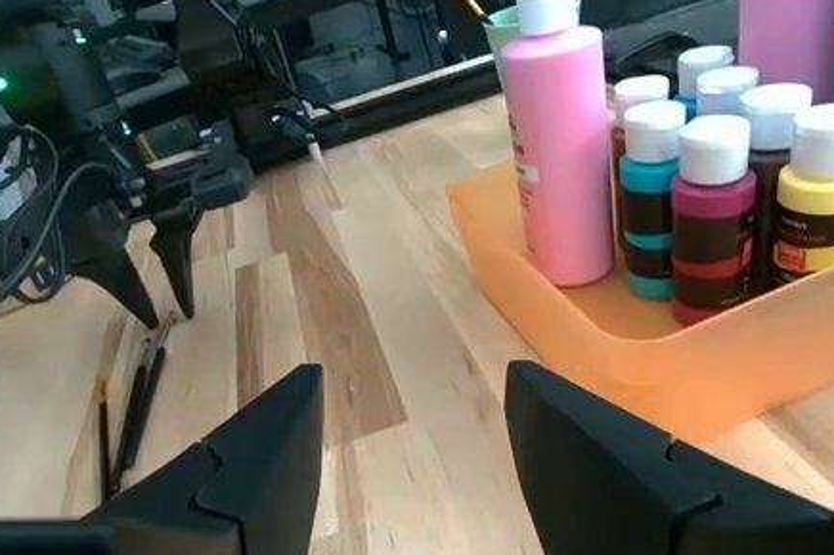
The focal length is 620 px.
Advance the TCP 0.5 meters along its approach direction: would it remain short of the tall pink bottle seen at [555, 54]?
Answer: no
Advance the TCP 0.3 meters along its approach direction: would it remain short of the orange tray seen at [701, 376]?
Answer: no
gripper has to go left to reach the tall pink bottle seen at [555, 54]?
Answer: no
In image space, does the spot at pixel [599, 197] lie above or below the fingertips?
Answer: In the picture, the spot at pixel [599, 197] is above the fingertips.
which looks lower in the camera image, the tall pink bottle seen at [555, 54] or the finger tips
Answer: The finger tips are lower in the camera image.
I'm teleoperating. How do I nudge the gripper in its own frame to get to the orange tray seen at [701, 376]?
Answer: It's 11.2 centimeters to the right, 5.7 centimeters down and 10.3 centimeters forward.
